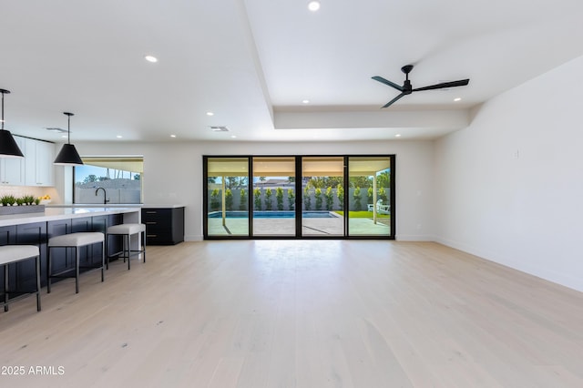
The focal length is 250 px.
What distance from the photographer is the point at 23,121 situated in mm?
4508

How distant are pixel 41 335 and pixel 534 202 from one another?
18.9ft

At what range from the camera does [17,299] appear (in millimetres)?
2314

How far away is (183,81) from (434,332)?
11.8 feet

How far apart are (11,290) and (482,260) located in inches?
255

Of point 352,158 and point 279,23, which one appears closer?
point 279,23

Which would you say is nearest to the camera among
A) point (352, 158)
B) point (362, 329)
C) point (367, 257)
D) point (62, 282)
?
point (362, 329)

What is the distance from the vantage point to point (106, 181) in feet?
21.3

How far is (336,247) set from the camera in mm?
5402

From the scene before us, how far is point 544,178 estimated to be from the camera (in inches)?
137

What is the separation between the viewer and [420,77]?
355 cm

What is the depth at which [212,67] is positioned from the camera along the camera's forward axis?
8.82ft

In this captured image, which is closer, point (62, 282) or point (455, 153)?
point (62, 282)

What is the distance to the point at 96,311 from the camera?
2473 mm

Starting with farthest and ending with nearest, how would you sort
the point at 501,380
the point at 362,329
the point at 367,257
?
the point at 367,257 → the point at 362,329 → the point at 501,380

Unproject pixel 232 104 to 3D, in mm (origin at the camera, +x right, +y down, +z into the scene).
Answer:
(-859, -1311, 3717)

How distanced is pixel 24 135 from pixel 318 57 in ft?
21.4

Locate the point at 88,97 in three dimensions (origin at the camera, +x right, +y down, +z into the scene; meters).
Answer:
(-2.81, -1.33, 3.53)

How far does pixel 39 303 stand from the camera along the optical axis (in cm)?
245

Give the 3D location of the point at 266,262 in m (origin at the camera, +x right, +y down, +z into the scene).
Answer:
(-0.42, 1.14, 4.22)

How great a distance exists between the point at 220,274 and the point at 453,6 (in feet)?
12.8

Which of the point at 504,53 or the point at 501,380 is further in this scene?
the point at 504,53

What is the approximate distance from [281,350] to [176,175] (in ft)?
18.2
